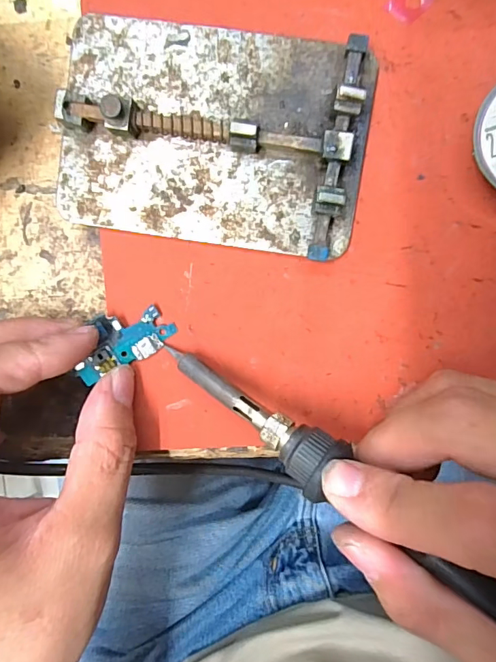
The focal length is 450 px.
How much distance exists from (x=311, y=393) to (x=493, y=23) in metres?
0.156

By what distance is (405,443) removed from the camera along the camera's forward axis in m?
0.142

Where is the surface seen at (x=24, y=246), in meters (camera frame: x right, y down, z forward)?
(-0.095, -0.036, 0.192)

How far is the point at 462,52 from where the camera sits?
0.551 feet

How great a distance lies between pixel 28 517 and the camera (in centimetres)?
15.5

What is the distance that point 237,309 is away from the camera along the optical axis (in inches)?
7.28

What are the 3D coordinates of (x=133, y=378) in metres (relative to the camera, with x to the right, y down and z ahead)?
(-0.048, 0.020, 0.188)

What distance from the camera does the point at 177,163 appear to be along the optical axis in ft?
0.577

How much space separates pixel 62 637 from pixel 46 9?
23.2cm

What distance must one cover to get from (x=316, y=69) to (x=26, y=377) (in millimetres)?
154

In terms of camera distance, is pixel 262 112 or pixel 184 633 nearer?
pixel 262 112

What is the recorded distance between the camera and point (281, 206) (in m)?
0.176

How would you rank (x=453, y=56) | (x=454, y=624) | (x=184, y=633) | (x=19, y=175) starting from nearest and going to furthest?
(x=454, y=624), (x=453, y=56), (x=19, y=175), (x=184, y=633)

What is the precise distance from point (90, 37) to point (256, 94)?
68 millimetres

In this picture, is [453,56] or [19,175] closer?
[453,56]

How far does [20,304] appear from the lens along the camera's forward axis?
0.195m

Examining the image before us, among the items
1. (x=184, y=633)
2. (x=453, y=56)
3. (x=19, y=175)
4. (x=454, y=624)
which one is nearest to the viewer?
(x=454, y=624)

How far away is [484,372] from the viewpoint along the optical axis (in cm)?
18.0

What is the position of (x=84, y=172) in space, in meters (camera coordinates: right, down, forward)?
(-0.065, -0.063, 0.178)

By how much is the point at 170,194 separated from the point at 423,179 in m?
0.099

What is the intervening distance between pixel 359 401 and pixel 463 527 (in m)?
0.074

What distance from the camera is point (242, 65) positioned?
0.170m

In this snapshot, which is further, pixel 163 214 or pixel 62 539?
pixel 163 214
